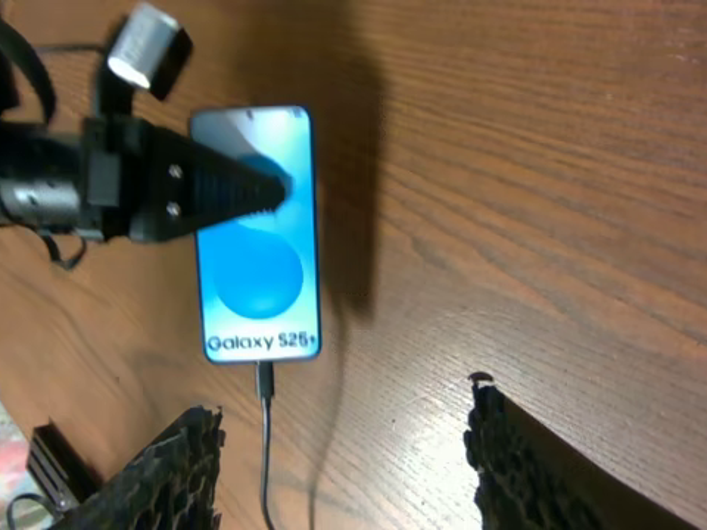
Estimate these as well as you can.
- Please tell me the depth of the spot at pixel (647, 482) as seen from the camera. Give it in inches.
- 9.6 inches
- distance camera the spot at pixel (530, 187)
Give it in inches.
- 10.9 inches
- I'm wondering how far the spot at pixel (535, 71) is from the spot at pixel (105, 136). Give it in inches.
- 9.3 inches
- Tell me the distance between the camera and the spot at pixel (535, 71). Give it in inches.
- 10.8 inches
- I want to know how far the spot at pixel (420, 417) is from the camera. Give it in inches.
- 12.3 inches
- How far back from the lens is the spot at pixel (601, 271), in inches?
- 10.1 inches
